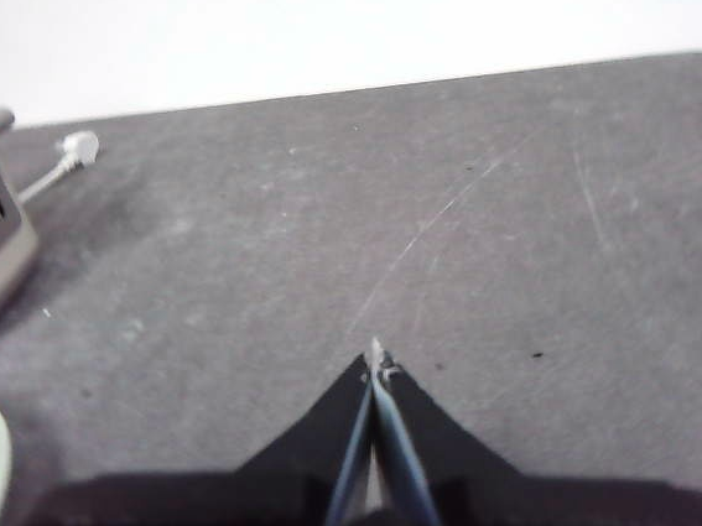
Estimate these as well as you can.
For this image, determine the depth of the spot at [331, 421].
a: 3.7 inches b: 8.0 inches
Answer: a
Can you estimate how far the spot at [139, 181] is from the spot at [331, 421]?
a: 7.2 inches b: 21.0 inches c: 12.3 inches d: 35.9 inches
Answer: b
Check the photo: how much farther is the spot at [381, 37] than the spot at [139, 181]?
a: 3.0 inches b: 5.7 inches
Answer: b
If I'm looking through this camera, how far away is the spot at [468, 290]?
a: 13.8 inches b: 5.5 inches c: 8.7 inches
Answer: a
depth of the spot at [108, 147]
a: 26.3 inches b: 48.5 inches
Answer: a
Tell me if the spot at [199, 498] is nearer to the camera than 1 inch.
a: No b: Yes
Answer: a
